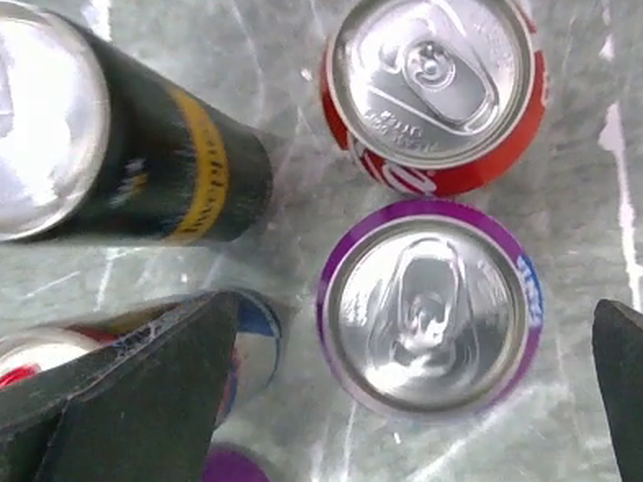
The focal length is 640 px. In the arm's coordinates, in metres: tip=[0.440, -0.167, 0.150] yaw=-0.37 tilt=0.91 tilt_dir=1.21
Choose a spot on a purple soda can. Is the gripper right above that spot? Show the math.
Purple soda can: at (429, 303)
Going straight down, the gripper lands at: (426, 308)
Gap right in the picture ≈ 0.001 m
Gap up in the picture ≈ 0.001 m
Picture right, in the arm's axes = (cos(yaw), sin(yaw)) = (cos(-0.37), sin(-0.37)) = (0.932, -0.362)
Picture up, in the arm's axes = (-sin(yaw), cos(yaw)) = (0.362, 0.932)
Move = gap right × picture right + gap up × picture up = 0.001 × (0.932, -0.362) + 0.001 × (0.362, 0.932) = (0.001, 0.001) m
Goal = tip + move = (0.440, -0.167) + (0.001, 0.001) = (0.441, -0.166) m
Distance to move = √(0.001² + 0.001²) = 0.001 m
Lined up (within 0.02 m)? 0.001 < 0.02, so yes
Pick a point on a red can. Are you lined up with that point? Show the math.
Red can: at (432, 82)
Going straight down, the gripper lands at: (426, 308)
Gap right in the picture ≈ 0.002 m
Gap up in the picture ≈ 0.059 m
Picture right, in the arm's axes = (cos(yaw), sin(yaw)) = (cos(-0.37), sin(-0.37)) = (0.932, -0.362)
Picture up, in the arm's axes = (-sin(yaw), cos(yaw)) = (0.362, 0.932)
Move = gap right × picture right + gap up × picture up = 0.002 × (0.932, -0.362) + 0.059 × (0.362, 0.932) = (0.023, 0.054) m
Goal = tip + move = (0.440, -0.167) + (0.023, 0.054) = (0.463, -0.113) m
Distance to move = √(0.023² + 0.054²) = 0.059 m
Lined up (within 0.02 m)? 0.059 ≥ 0.02, so no
